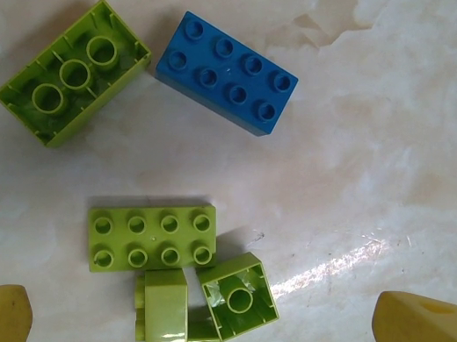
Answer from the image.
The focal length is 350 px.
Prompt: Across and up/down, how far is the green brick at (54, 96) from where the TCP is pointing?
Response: 6.8 cm left, 3.8 cm up.

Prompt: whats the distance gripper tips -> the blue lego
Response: 11.2 cm.

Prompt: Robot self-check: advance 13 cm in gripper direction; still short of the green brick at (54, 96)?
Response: No.

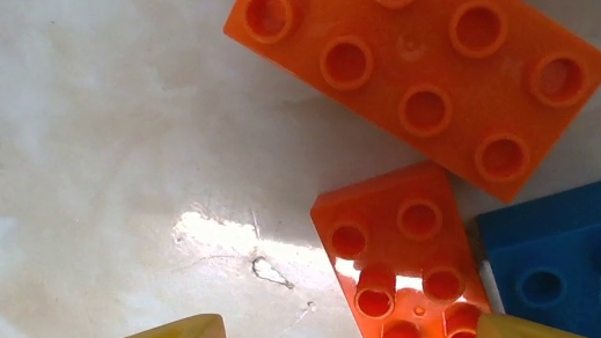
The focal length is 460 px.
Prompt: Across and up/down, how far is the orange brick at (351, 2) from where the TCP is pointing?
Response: 0.0 cm right, 6.3 cm up.

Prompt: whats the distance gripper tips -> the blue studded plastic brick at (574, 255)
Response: 4.8 cm.

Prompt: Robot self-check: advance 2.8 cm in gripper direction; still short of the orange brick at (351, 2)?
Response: No.

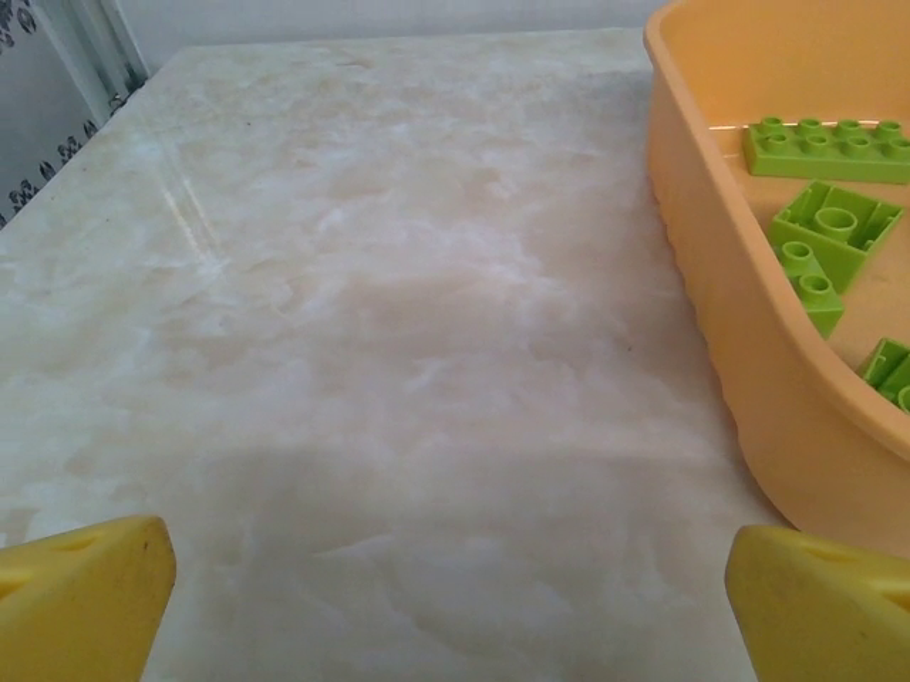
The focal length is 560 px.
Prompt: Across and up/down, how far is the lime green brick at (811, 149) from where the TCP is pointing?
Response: 15.8 cm right, 4.3 cm up.

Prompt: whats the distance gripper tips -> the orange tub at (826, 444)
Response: 8.3 cm.

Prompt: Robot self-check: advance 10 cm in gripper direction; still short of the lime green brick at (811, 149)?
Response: Yes.

